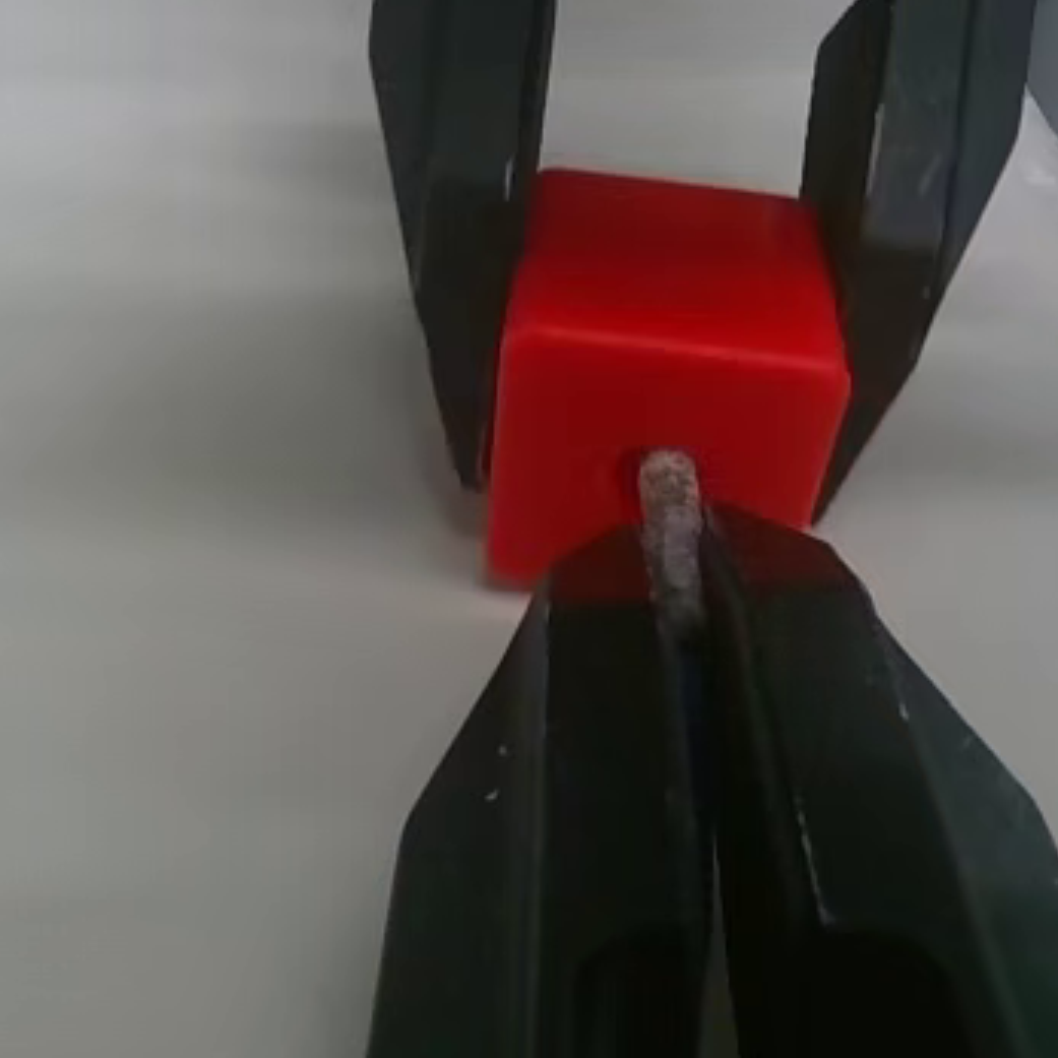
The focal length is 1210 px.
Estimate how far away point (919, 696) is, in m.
0.071
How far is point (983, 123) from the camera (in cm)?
10.9
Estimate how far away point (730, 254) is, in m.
0.116
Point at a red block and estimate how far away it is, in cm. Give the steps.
Location: (666, 358)
Opposite edges: (500, 373), (845, 408)
Size in the image = √((845 − 500)² + (408 − 373)²) = 347 px
Physical size ≈ 3.1 cm
Depth = focal length × physical size ÷ size in the image = 1210 × 3.1 ÷ 347 = 10.8 cm
